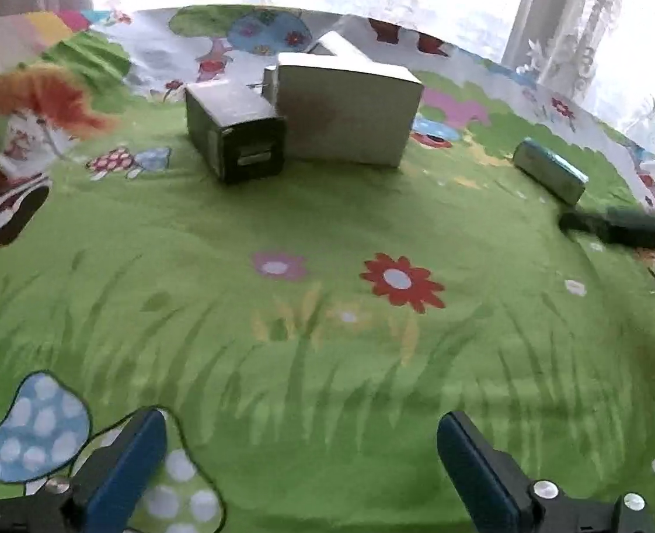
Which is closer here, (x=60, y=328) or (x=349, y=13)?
(x=60, y=328)

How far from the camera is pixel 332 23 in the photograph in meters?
0.378

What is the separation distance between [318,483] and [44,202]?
22.6 cm

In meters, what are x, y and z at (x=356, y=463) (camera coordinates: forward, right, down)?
(0.110, 0.011, 0.067)

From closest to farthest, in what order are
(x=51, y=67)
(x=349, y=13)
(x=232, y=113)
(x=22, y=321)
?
(x=22, y=321)
(x=232, y=113)
(x=51, y=67)
(x=349, y=13)

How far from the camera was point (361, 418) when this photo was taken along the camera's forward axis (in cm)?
12.2

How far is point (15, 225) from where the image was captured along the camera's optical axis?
16.1 centimetres

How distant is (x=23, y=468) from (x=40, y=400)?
30 millimetres

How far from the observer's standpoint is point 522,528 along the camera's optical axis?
0.184ft

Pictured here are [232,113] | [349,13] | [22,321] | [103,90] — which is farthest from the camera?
[349,13]

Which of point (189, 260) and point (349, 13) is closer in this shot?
point (189, 260)

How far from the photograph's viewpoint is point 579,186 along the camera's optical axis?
25.5cm

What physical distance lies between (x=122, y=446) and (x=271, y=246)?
116mm

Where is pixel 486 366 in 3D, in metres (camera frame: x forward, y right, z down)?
(0.145, 0.072, 0.042)

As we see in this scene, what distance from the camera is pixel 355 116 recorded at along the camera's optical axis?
0.210m

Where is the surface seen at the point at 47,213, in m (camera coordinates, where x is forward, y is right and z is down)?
(0.171, -0.170, -0.039)

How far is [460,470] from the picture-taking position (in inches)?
3.51

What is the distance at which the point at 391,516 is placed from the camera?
0.098 m

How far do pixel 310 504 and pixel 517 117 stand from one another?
17.02 inches

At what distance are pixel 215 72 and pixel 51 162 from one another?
0.643ft

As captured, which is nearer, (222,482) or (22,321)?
(222,482)

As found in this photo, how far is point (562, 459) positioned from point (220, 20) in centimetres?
52.2

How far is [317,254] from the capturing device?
174mm
